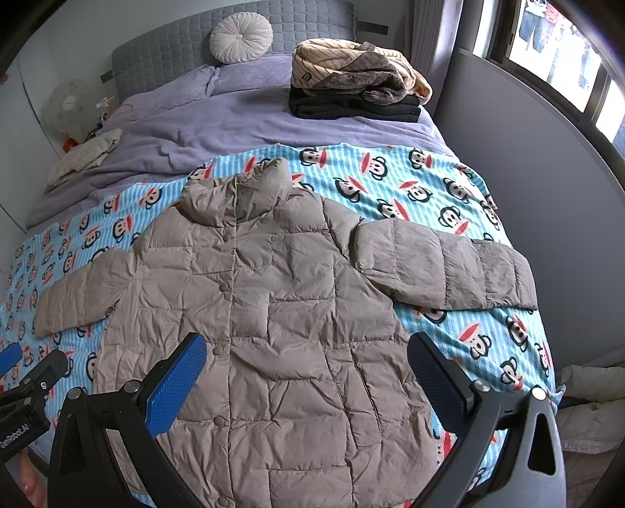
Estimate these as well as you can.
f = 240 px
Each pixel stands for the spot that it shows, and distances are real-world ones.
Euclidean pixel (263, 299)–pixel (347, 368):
6.3 inches
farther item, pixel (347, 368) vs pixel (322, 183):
pixel (322, 183)
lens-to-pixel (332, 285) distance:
14.4 inches
